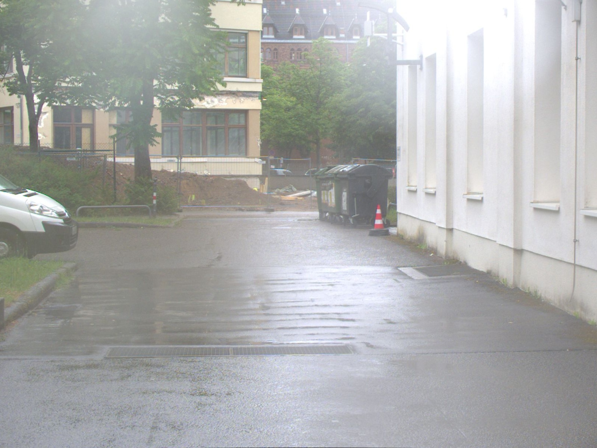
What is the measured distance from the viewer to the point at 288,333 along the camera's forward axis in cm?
1244

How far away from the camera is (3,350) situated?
1117 cm

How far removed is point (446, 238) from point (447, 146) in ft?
5.37

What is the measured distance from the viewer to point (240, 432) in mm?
7546

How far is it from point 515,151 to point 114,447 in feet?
30.3

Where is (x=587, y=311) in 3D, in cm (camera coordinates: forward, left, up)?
(1262, -285, -86)

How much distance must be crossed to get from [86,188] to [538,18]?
22920 millimetres

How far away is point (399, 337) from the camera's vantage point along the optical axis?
38.9ft

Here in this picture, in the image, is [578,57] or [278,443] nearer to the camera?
[278,443]

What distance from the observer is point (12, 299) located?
546 inches

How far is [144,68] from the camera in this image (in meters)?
37.4

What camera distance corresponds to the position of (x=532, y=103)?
14856 mm

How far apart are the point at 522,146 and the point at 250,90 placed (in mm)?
53925

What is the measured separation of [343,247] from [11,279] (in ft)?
27.2

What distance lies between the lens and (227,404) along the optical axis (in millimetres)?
8309

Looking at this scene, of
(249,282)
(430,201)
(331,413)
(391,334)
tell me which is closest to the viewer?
(331,413)

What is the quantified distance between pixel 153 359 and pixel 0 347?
5.21 ft

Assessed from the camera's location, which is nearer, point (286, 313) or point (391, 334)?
point (391, 334)

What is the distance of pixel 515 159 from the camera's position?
1531 cm

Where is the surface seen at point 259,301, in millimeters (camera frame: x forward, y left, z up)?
(14882, 452, -895)

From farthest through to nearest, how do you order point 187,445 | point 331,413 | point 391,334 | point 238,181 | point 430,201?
point 238,181
point 430,201
point 391,334
point 331,413
point 187,445

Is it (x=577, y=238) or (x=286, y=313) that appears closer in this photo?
(x=577, y=238)

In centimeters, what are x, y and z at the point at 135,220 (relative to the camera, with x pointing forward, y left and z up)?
(2951, 376, 7)
